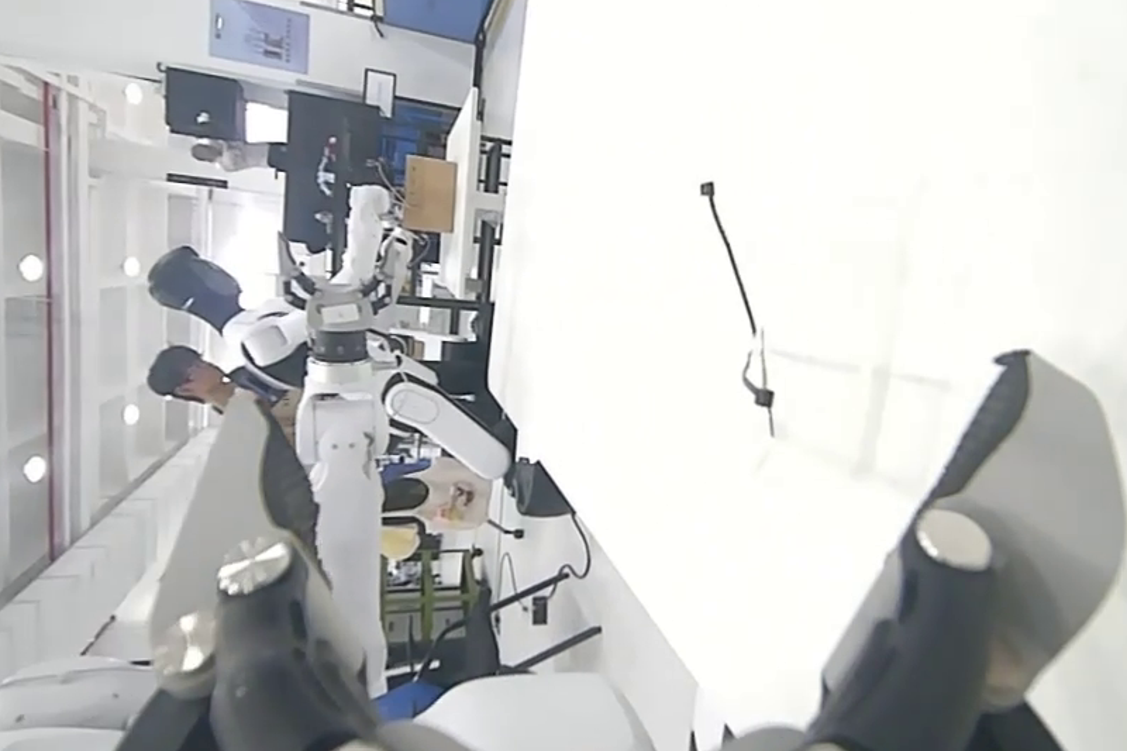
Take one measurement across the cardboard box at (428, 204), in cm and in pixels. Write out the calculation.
True size ≈ 23.2 cm
Edges: (427, 231), (432, 158)
Apparent size = √((432 - 427)² + (231 - 158)²) = 73 px
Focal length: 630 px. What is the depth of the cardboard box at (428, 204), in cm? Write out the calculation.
Distance = focal length × true size / apparent size = 630 × 23.2 / 73 = 200.2 cm
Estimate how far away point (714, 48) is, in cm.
33.2
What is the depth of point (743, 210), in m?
0.29
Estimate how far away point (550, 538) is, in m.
2.75
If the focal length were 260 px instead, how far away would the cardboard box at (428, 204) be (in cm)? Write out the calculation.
Distance = focal length × true size / apparent size = 260 × 23.2 / 73 = 82.6 cm
